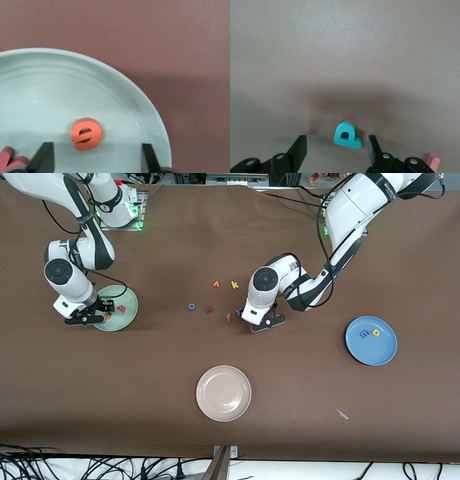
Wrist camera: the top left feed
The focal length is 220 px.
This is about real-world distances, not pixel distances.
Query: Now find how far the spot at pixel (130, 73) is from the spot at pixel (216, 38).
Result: 8.1 centimetres
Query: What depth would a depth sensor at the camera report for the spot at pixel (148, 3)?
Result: 17.5 centimetres
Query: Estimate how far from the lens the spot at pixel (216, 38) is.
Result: 18.9 centimetres
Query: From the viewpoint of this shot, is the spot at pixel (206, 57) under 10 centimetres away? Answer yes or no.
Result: no
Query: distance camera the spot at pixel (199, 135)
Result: 20.8 centimetres
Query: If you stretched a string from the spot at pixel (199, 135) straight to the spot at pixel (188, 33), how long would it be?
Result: 9.4 centimetres
